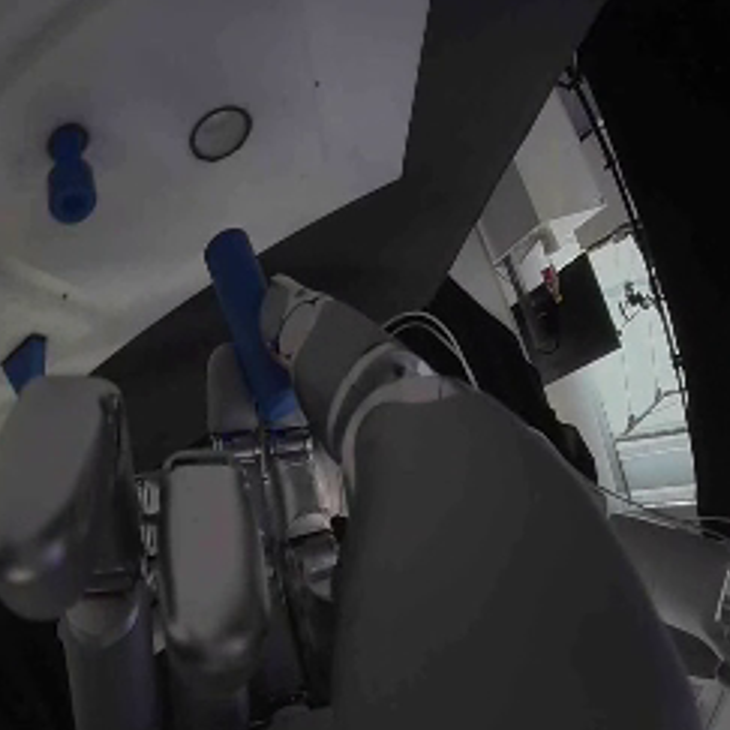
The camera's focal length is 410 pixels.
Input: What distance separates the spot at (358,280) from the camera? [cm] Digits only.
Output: 38.4
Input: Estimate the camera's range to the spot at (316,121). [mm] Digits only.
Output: 156
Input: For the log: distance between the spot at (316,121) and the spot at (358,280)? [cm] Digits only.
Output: 22.9
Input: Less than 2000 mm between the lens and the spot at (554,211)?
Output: Yep.
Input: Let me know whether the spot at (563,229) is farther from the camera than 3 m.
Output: Nope.
